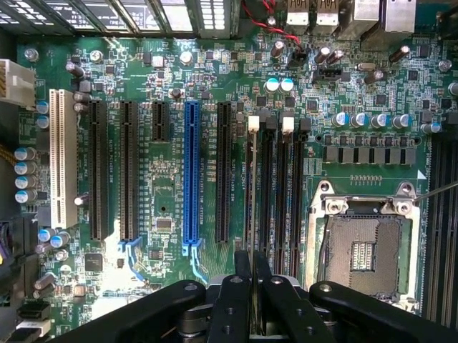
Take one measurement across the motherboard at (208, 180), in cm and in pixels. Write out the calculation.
Actual span: about 26.9 cm
Opposite edges: (19, 187), (429, 173)
Span in pixels = sqrt((429 - 19)^2 + (187 - 173)^2) = 410 px
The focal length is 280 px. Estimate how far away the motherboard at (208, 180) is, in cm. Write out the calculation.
Depth = focal length * actual span / span in pixels = 280 * 26.9 / 410 = 18.4 cm
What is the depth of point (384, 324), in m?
0.081
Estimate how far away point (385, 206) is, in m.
0.187
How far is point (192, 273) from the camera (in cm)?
19.0
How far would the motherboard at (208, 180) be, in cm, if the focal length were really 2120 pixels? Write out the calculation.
Depth = focal length * actual span / span in pixels = 2120 * 26.9 / 410 = 139.1 cm
